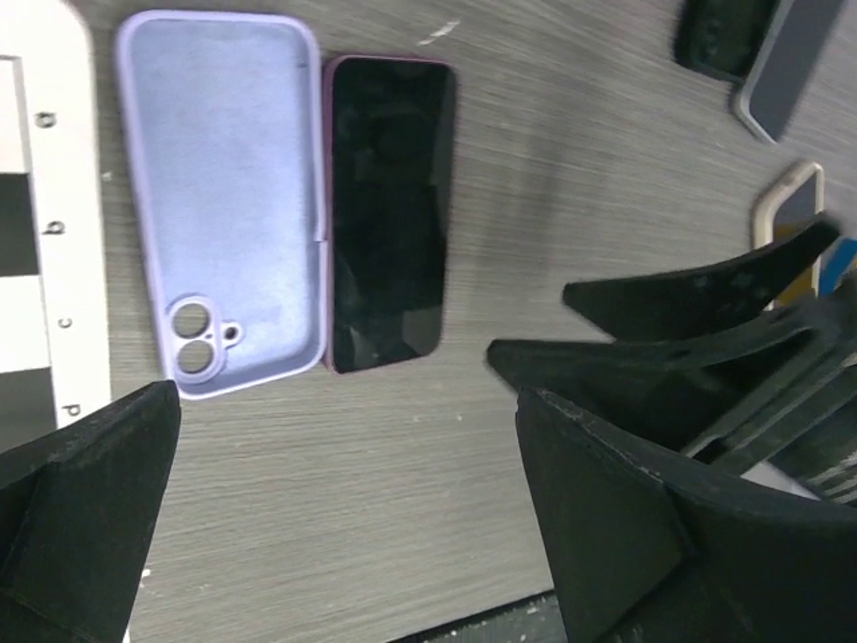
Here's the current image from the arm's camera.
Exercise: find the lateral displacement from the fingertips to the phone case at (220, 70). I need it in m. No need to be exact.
0.05 metres to the left
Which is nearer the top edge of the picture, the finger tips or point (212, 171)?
Point (212, 171)
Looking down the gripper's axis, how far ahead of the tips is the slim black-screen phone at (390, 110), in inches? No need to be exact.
6 inches
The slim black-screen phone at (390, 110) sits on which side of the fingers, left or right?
Right
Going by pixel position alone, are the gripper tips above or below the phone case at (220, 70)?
Below
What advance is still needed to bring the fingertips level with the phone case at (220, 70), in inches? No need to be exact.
5 inches
